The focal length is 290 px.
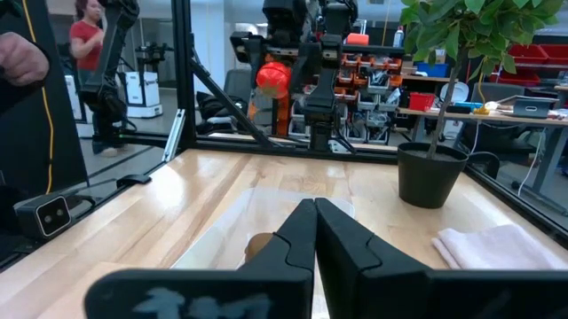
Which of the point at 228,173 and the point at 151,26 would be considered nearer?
the point at 228,173

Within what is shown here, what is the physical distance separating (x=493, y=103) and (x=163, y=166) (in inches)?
104.60

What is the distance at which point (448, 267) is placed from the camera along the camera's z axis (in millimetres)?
367

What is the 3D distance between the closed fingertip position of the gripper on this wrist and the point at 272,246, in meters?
0.045

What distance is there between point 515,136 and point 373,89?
4.877 feet

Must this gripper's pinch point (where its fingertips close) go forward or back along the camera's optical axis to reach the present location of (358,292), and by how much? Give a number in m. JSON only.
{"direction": "back", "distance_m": 0.051}

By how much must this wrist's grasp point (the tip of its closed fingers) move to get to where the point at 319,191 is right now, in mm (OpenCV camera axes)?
(56, 43, 456)

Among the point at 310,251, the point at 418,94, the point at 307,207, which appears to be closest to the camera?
the point at 310,251

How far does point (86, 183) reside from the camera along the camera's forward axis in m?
2.358

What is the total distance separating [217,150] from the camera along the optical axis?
775 millimetres

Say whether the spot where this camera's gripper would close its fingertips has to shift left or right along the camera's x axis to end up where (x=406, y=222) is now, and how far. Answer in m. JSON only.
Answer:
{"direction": "right", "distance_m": 0.187}

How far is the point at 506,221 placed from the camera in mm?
485

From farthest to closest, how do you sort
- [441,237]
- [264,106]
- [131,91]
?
[131,91]
[264,106]
[441,237]

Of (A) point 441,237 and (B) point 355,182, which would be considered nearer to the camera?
(A) point 441,237

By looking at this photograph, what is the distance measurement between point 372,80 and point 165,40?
3.906 metres

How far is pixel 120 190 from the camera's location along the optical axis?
1.734 feet

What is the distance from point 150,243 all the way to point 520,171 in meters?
3.689

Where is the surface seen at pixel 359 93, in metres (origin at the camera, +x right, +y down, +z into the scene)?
(0.575, -0.517, 2.211)

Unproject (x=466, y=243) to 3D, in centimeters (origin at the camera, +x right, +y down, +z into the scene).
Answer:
(24.7, 11.3, 38.8)

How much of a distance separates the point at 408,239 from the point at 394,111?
6.475 feet

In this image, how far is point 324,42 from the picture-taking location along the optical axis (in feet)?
1.408

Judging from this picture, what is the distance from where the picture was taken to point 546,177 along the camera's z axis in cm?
253.4

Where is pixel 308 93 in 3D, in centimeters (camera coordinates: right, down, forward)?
(6.0, -17.5, 74.8)

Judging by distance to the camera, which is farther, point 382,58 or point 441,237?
point 382,58

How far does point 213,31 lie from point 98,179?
330.5cm

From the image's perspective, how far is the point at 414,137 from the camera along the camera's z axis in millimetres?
2943

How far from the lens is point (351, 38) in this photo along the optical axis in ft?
6.968
